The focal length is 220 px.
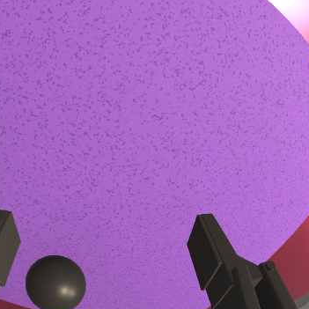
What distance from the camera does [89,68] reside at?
0.118 m

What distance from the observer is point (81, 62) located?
0.377ft

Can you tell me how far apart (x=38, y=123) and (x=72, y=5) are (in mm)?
76

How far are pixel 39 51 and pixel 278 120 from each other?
177 mm

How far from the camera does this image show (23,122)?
0.401 ft

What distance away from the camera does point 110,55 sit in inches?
4.61

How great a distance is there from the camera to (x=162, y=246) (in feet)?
0.660

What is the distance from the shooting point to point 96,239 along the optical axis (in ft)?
0.592

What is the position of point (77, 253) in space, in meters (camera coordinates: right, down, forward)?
(-0.070, 0.095, 0.186)

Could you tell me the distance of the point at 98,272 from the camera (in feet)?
0.674

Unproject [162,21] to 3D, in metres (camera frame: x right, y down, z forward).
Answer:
(0.008, -0.077, 0.114)

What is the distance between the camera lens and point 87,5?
0.331 feet

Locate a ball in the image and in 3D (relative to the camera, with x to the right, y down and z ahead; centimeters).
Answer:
[55,283], at (-7.3, 10.3, 14.2)
